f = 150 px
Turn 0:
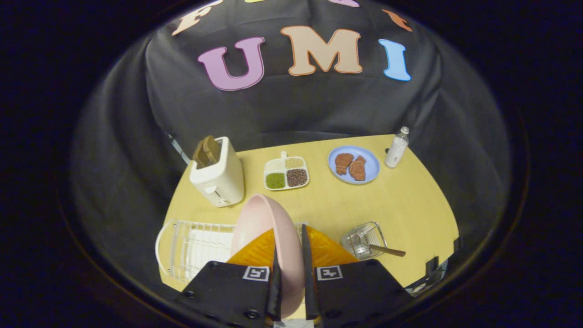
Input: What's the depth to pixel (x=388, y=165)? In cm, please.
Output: 53.0 cm.
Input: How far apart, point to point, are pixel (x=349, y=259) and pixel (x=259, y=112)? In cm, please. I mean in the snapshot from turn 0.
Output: 74.5 cm.
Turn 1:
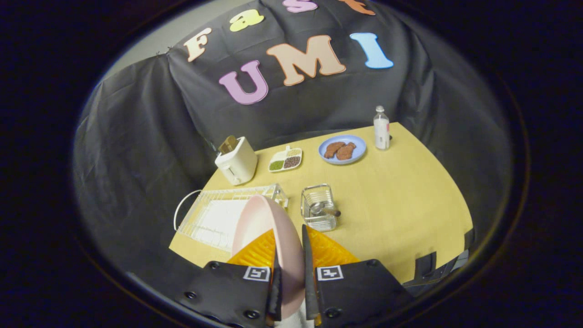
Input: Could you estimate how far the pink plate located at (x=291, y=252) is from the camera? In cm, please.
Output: 9.1 cm.
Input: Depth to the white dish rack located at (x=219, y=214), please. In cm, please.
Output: 53.4 cm.
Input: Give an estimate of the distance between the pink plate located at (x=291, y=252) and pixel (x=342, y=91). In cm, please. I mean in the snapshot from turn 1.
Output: 84.9 cm.
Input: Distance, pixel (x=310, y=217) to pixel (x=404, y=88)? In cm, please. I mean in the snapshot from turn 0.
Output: 84.6 cm.
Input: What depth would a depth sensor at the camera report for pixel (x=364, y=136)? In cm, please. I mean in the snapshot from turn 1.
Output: 67.1 cm.
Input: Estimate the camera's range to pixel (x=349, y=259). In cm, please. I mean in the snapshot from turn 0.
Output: 7.9 cm.
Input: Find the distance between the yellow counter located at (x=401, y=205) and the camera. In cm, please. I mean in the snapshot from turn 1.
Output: 32.1 cm.
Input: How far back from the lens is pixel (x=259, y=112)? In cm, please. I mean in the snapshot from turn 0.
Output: 67.3 cm.
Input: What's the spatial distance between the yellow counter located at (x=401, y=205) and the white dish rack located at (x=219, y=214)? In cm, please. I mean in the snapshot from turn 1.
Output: 64.6 cm.
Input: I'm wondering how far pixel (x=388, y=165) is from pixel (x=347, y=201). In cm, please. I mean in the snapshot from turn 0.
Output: 26.3 cm.
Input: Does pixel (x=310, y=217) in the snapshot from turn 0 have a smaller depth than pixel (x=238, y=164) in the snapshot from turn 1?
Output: Yes.
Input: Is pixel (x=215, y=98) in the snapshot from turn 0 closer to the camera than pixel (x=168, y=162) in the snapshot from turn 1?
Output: Yes.
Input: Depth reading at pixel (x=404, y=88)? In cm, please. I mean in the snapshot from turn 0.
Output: 50.9 cm.
